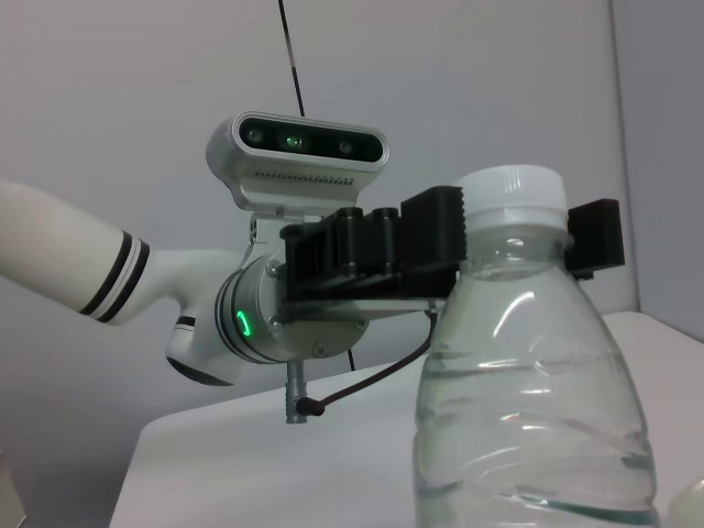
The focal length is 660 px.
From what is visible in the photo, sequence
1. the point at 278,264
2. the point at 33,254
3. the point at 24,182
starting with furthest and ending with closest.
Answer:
the point at 24,182, the point at 33,254, the point at 278,264

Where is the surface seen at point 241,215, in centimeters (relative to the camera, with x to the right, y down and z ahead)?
(-13.3, -5.7, 74.8)

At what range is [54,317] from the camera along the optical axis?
2.411 feet

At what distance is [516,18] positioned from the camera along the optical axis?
732 mm

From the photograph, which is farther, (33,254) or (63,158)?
(63,158)

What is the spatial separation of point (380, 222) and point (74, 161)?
23.65 inches

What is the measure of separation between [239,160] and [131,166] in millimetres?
471

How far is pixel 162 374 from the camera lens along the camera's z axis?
76.9 centimetres

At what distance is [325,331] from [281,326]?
2.1 cm

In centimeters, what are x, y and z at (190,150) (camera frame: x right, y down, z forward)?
(-18.3, -12.5, 72.4)

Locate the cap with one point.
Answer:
(514, 198)

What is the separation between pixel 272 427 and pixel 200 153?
302 millimetres

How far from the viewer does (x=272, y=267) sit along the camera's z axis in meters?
0.271

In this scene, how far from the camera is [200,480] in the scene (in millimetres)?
606

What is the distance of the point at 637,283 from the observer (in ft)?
2.666

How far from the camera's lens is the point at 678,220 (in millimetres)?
709

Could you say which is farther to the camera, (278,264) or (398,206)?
(398,206)

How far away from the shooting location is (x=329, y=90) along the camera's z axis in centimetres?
73.6
